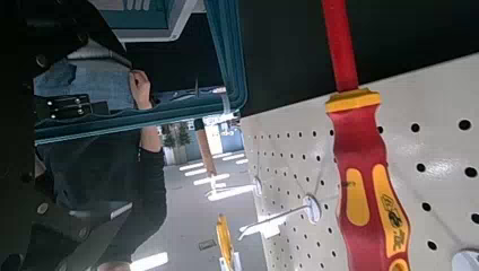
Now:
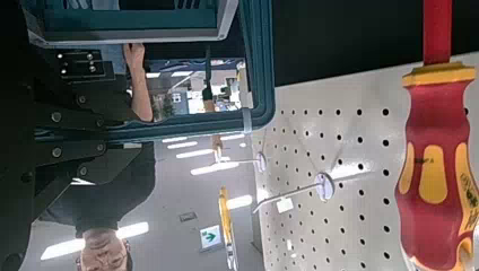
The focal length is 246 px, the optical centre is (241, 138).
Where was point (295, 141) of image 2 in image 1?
[283, 164]
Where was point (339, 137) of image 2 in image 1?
[318, 158]
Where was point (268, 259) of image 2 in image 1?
out of view
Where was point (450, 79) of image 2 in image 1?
[351, 106]
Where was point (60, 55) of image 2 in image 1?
[50, 103]
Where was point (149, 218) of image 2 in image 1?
[168, 248]
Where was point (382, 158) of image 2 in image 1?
hidden
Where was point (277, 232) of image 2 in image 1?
[279, 257]
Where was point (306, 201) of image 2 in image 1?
[299, 224]
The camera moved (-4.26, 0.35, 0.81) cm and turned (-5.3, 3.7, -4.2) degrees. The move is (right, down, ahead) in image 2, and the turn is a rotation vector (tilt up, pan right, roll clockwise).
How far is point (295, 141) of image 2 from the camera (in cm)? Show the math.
In image 1: (283, 164)
Lens distortion: small
Without the rotation = (283, 164) rotated by (5.3, -3.7, 4.2) degrees = (265, 143)
Disparity in x = 265 − 295 = -30 px
Pixels from centre = 265 − 241 = 24 px
Depth = (focal length × move right − pixels from centre × move ahead) ÷ disparity = (246 × (-4.26) − 24 × 0.81) ÷ (-30) = (-1047.96 − 19.44) ÷ (-30) = -1067.4 ÷ (-30) = 35.6 cm
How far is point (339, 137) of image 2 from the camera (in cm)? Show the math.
In image 1: (318, 158)
Lens distortion: small
Without the rotation = (318, 158) rotated by (5.3, -3.7, 4.2) degrees = (300, 140)
Disparity in x = 300 − 339 = -39 px
Pixels from centre = 300 − 241 = 59 px
Depth = (focal length × move right − pixels from centre × move ahead) ÷ disparity = (246 × (-4.26) − 59 × 0.81) ÷ (-39) = (-1047.96 − 47.79) ÷ (-39) = -1095.75 ÷ (-39) = 28.1 cm
